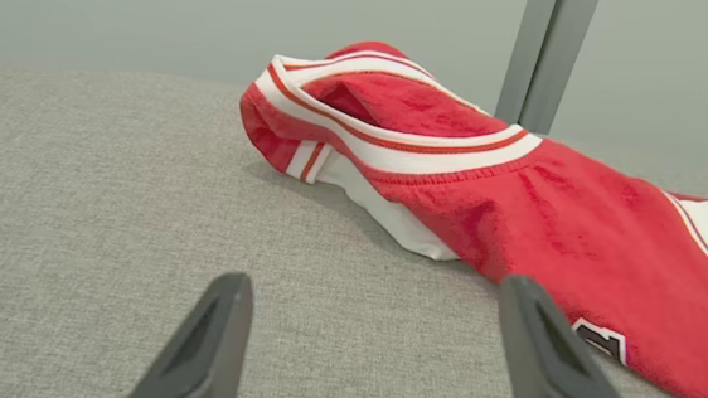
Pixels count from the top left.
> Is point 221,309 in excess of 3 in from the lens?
Yes.
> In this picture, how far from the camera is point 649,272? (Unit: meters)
That's 0.262 m.
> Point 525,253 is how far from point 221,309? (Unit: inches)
~7.5 in
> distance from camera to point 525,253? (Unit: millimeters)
259 mm, roughly.
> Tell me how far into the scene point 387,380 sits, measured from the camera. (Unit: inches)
I'd say 8.7 in.
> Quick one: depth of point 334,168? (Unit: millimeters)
Around 319 mm.
